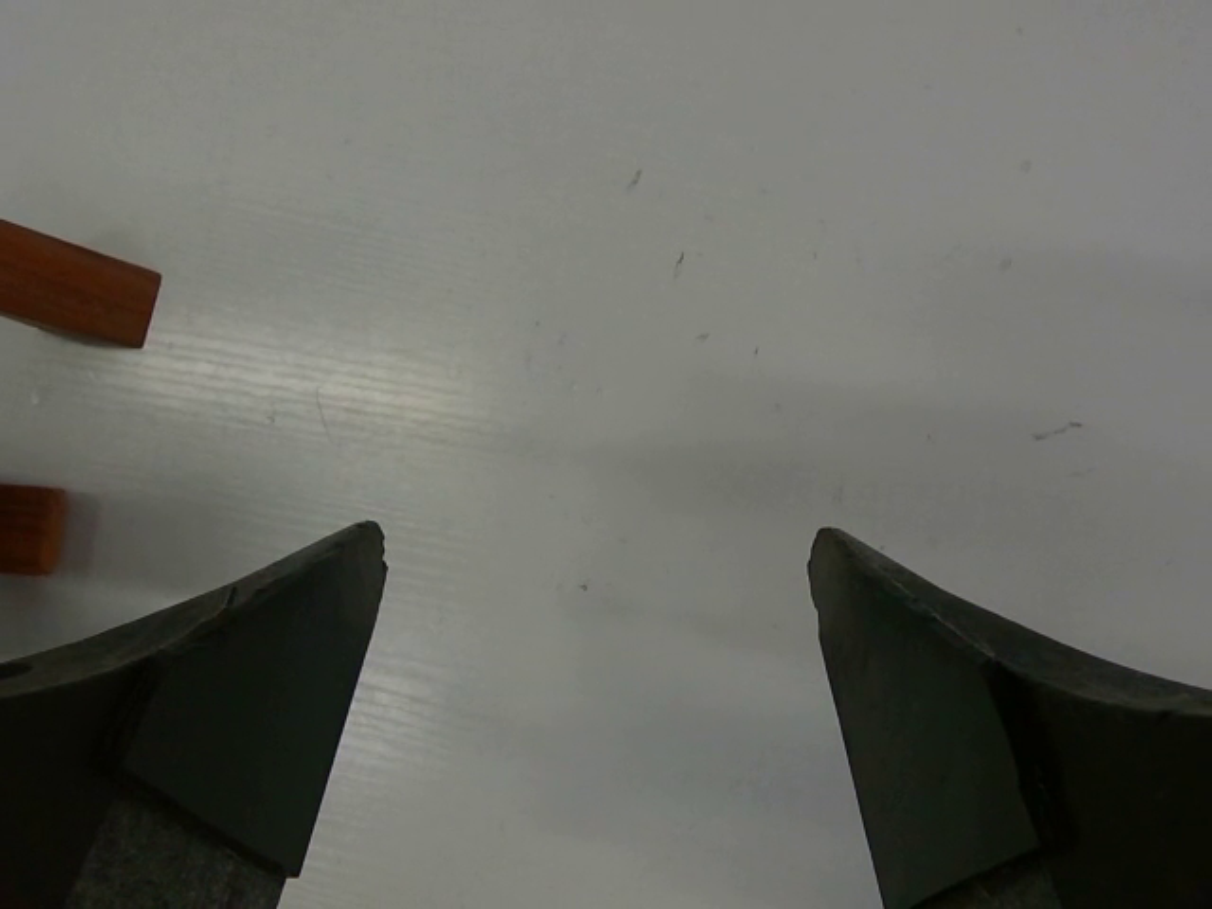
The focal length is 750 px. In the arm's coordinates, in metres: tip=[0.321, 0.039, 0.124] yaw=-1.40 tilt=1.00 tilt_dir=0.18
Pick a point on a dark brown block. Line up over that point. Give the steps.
Dark brown block: pixel (65, 288)
Going straight down, the gripper lands at: (616, 542)
Error right in the image ≈ -0.191 m
Error up in the image ≈ 0.087 m
Image right, in the arm's axes = (cos(yaw), sin(yaw)) = (cos(-1.40), sin(-1.40)) = (0.170, -0.985)
Image up, in the arm's axes = (-sin(yaw), cos(yaw)) = (0.985, 0.170)
Move = error right × image right + error up × image up = -0.191 × (0.170, -0.985) + 0.087 × (0.985, 0.170) = (0.053, 0.203) m
New position = tip + move = (0.321, 0.039) + (0.053, 0.203) = (0.374, 0.242) m
Distance to move = √(0.053² + 0.203²) = 0.210 m
Already lined up (within 0.02 m)? 0.210 ≥ 0.02, so no
